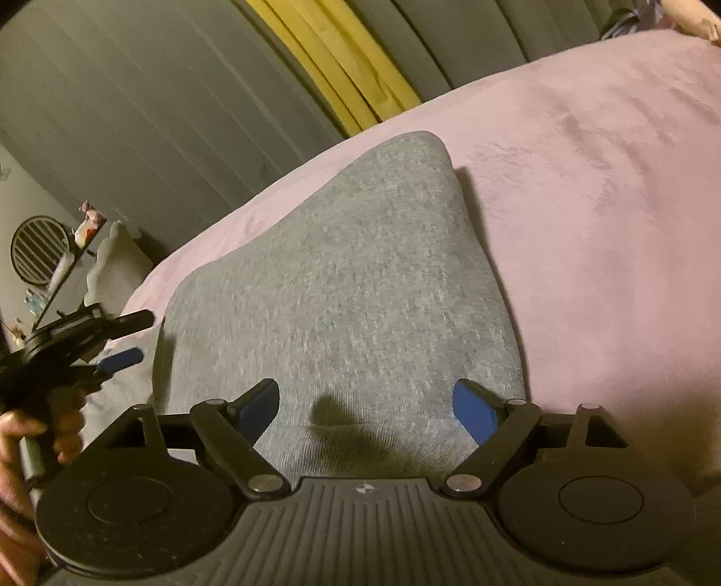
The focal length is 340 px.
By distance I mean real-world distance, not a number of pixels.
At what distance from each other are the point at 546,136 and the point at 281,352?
10.67 inches

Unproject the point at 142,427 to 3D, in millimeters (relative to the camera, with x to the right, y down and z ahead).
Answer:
(-62, 31, 73)

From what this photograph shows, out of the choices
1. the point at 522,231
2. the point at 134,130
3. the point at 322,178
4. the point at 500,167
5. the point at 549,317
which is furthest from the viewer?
the point at 134,130

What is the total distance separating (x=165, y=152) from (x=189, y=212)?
0.34 meters

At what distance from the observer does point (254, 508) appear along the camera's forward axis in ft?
0.16

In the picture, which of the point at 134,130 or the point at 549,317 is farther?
the point at 134,130

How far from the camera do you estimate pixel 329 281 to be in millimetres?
214

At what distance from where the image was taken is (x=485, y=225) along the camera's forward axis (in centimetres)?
21.5

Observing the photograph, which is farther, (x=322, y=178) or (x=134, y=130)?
(x=134, y=130)

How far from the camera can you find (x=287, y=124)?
3.423ft

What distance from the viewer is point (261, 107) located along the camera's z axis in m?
0.99

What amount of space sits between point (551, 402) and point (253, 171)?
1.36 metres

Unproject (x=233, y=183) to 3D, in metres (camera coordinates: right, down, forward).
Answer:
(-0.573, -0.553, 1.258)

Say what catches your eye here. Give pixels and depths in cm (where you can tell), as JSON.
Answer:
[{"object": "folded grey pants", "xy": [352, 280], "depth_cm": 20.5}, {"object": "blanket", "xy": [586, 180], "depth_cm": 18.4}, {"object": "round vent", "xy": [38, 250]}]

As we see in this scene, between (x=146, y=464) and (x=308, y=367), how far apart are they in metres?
0.14

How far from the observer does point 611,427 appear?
7.0 centimetres

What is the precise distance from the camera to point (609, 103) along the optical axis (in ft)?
0.67

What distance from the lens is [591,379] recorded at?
0.13 metres
